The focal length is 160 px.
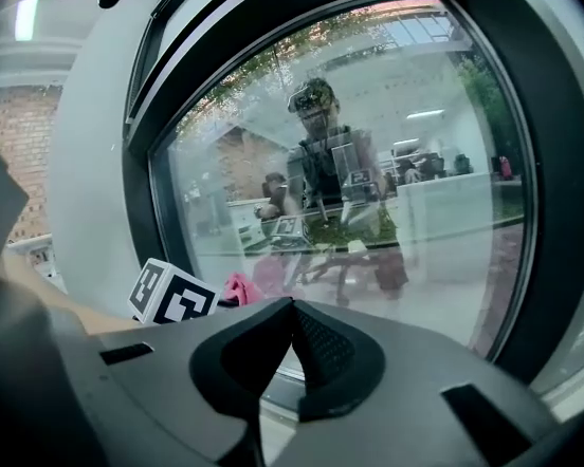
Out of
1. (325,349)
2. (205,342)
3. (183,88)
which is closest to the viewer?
(205,342)

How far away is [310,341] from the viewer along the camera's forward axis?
8.5cm

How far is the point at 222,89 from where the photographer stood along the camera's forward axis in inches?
10.23

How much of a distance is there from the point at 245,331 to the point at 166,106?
491 mm

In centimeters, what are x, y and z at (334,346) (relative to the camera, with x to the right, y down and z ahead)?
(2.0, 5.3, 6.6)

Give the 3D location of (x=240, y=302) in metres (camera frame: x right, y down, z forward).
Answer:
(-0.086, 0.118, 0.255)

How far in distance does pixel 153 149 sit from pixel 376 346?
71.8cm

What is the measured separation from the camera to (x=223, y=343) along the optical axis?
0.054 meters

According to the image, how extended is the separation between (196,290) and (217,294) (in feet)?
0.082

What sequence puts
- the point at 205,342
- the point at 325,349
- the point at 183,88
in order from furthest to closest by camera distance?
the point at 183,88, the point at 325,349, the point at 205,342

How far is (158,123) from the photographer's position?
0.990 ft

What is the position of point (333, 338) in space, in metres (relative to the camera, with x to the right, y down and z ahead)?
(0.019, 0.050, 0.067)

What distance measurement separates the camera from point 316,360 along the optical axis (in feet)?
0.262

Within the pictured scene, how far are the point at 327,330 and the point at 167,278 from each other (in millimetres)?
150

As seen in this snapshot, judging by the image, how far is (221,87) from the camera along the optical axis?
0.256 meters

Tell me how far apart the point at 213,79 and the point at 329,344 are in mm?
455

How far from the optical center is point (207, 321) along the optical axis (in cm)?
6.9

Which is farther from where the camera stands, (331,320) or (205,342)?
(331,320)

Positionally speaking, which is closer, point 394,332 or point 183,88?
point 394,332

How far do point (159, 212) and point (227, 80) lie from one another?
0.487 meters

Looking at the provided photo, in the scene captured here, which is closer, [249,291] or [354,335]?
[354,335]

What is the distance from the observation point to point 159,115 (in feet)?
0.906

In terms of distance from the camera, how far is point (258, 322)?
74 millimetres
